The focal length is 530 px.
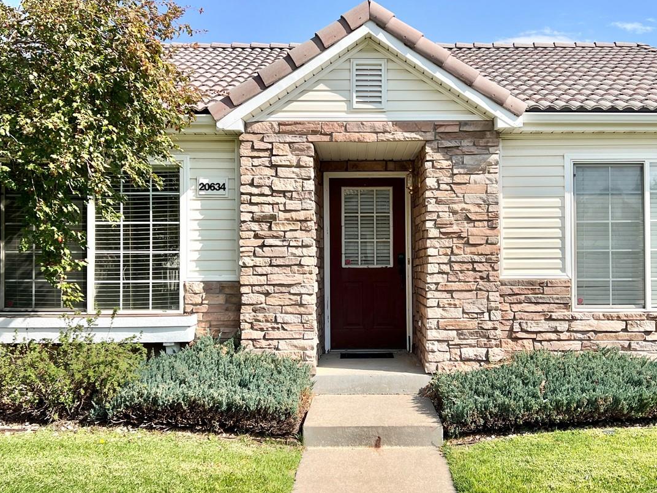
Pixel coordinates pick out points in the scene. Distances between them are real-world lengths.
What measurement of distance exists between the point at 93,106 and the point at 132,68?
1.80 feet

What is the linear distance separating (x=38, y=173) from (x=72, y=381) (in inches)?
83.5

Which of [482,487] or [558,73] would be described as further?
[558,73]

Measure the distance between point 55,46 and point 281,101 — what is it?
2330mm

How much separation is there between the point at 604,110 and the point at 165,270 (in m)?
5.77

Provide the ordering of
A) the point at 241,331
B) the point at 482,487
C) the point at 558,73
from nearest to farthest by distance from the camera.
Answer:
the point at 482,487, the point at 241,331, the point at 558,73

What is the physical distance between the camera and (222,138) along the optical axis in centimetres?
675

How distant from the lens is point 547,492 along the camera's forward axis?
3649 mm

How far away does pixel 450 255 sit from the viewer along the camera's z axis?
6208 millimetres

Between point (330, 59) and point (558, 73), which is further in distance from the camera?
point (558, 73)

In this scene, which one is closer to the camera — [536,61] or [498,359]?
[498,359]

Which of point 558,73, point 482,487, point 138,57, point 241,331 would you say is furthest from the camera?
point 558,73

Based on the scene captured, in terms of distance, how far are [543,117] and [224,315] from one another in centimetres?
461

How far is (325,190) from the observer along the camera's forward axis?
7.84 m

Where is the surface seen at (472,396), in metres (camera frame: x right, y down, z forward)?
(1.41, 1.47, 5.10)

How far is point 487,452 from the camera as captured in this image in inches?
178

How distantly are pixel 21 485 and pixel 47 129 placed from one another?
3.12 meters

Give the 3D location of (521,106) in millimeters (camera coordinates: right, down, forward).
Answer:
(2248, -1617, 5994)

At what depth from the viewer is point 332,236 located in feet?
26.0

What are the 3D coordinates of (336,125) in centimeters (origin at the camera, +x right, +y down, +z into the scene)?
(11, -145, 634)

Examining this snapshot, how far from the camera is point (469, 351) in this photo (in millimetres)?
6163

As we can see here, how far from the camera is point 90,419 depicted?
5522 mm

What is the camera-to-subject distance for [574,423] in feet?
16.5
